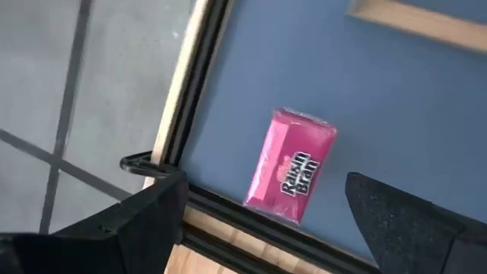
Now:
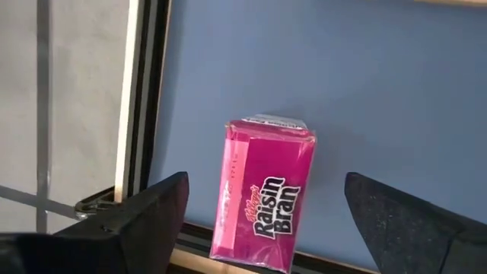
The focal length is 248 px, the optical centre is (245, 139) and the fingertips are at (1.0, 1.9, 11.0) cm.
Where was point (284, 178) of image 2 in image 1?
[310, 154]
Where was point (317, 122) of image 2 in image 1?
[334, 124]
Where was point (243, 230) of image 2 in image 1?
[273, 187]
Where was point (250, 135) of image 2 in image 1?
[290, 121]
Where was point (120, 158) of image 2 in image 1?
[165, 128]
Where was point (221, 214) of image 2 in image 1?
[258, 173]
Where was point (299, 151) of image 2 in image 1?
[323, 137]
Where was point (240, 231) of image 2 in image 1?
[270, 187]
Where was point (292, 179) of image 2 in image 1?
[315, 156]
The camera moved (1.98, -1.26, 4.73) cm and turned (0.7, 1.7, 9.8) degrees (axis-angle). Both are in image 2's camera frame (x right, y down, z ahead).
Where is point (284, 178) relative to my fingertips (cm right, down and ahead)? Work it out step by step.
Match in image 1: (310, 154)
Lens distortion: small
Without the rotation = (310, 154) rotated by (-0.7, -1.7, -9.8) degrees = (304, 146)
Disparity in y = 146 - 178 = -32 px
Pixels from centre = 146 - 139 = 7 px
Depth = (focal length * move down - pixels from centre * move ahead) / disparity = (248 * (-1.26) - 7 * 4.73) / (-32) = (-312.48 - 33.11) / (-32) = -345.59 / (-32) = 10.8 cm
Right of the camera = (x - centre x) * depth / focal length = (284 - 245) * 10.8 / 248 = 1.7 cm
Down from the camera = (y - centre y) * depth / focal length = (178 - 139) * 10.8 / 248 = 1.7 cm
From the fingertips = (right, down, depth) - fingertips = (1.7, 1.7, 10.8) - (1.0, 1.9, 11.0) = (0.7, -0.2, -0.2) cm
Between the fingers? yes
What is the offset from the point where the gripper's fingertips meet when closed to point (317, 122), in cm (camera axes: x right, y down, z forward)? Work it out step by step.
Match in image 1: (334, 124)
Lens distortion: small
Without the rotation = (334, 124) rotated by (-0.7, -1.7, -9.8) degrees = (322, 113)
Disparity in y = 113 - 122 = -9 px, too small to triangulate
Estimated depth ~ 22.3 cm
Right of the camera = (x - centre x) * depth / focal length = (317 - 245) * 22.3 / 248 = 6.5 cm
Down from the camera = (y - centre y) * depth / focal length = (122 - 139) * 22.3 / 248 = -1.5 cm
From the fingertips = (right, down, depth) - fingertips = (6.5, -1.5, 22.3) - (1.0, 1.9, 11.0) = (5.5, -3.4, 11.3) cm
Between the fingers? no
